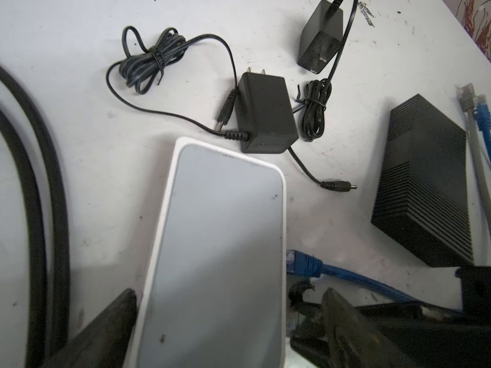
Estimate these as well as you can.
Q1. Along the approach direction, how far must the gripper still advance to reach the blue plug @ (x=302, y=263), in cm? Tell me briefly.
A1. The blue plug @ (x=302, y=263) is 2.7 centimeters ahead.

Q2. With depth held fixed, what translation aligns the gripper with the black ribbed box @ (x=423, y=178), in cm? Tell me briefly.
A2. Jog 16.1 centimeters right and 1.3 centimeters up.

Q3. For alignment with the blue plug @ (x=302, y=263), is a left correction of the hand required?
A3. no

Q4. Relative move from jaws to the white switch @ (x=215, y=242), in cm? Tell me briefly.
A4. Approximately 0.6 centimeters left, 1.4 centimeters up and 1.9 centimeters forward.

Q5. Is the black ribbed box @ (x=423, y=178) beyond where the jaws end up after a 20 centimeters advance along their pointing direction?
A5. no

